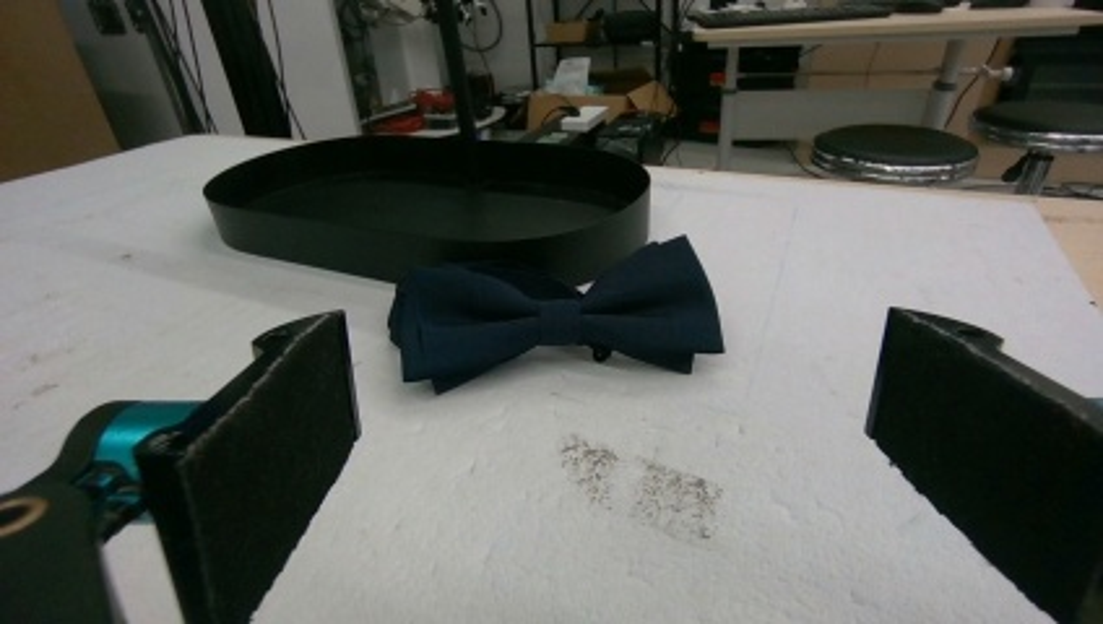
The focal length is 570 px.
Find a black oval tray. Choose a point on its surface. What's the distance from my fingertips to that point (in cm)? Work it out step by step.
Where the fingertips would meet: at (595, 344), depth ~ 11.2 cm
Black oval tray: at (370, 206), depth ~ 39.3 cm
Forward = object depth - fingertip depth = 39.3 - 11.2 = 28.1 cm
Right of the fingertips ~ -13.4 cm
Down from the fingertips ~ -7.9 cm
Total distance = sqrt(forward**2 + right**2 + down**2) = sqrt(28.1**2 + (-13.4)**2 + (-7.9)**2) = 32.1 cm
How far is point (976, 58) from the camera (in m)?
1.688
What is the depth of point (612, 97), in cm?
247.3
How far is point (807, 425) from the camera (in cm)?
18.7
